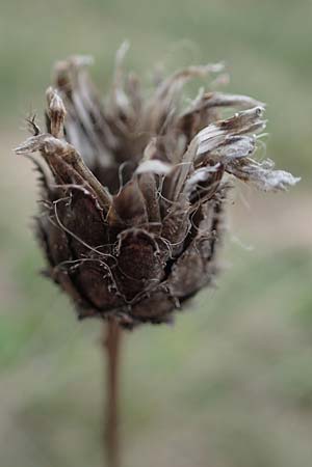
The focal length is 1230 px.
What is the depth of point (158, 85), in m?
0.125
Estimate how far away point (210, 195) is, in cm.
10.3
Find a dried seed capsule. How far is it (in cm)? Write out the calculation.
Pixel: (140, 188)
Edge pixels: (103, 317), (174, 74)
Apparent size = sqrt((174 - 103)**2 + (317 - 74)**2) = 253 px
True size ~ 2.2 cm
Distance = focal length * true size / apparent size = 1230 * 2.2 / 253 = 10.7 cm
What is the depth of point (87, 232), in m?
0.105
